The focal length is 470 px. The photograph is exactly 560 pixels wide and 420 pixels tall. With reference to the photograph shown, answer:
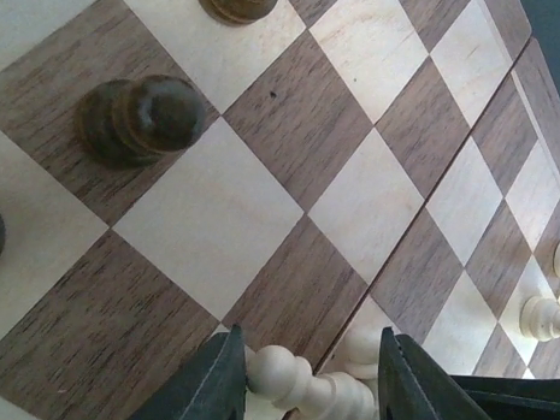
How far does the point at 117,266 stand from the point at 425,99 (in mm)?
92

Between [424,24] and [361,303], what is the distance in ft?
0.259

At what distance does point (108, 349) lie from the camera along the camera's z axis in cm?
8.7

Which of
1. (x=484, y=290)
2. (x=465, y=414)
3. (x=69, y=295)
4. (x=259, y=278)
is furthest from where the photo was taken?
(x=484, y=290)

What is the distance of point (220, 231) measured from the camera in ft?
0.321

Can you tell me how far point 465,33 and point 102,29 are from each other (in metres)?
0.106

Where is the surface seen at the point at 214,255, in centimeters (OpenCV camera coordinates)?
(-1.3, 0.9, 9.7)

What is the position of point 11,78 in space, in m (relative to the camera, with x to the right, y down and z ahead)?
(-0.042, -0.021, 0.076)

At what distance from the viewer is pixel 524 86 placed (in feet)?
0.520

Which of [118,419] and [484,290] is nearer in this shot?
[118,419]

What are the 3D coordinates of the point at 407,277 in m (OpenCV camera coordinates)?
(0.035, 0.019, 0.130)

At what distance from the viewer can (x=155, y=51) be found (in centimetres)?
8.8

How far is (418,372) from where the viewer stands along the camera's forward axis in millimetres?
72

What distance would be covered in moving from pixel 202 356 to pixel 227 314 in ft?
0.066

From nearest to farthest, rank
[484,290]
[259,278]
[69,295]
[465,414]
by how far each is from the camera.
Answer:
[465,414], [69,295], [259,278], [484,290]

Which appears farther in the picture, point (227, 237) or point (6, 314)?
point (227, 237)

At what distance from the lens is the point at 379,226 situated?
12.3cm

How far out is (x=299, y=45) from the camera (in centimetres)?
10.6

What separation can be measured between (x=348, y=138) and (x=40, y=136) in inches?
2.63

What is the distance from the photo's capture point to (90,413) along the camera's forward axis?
8.6cm

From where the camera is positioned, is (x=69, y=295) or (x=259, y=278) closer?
(x=69, y=295)

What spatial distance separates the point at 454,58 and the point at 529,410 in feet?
0.315

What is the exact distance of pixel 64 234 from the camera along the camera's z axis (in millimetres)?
82
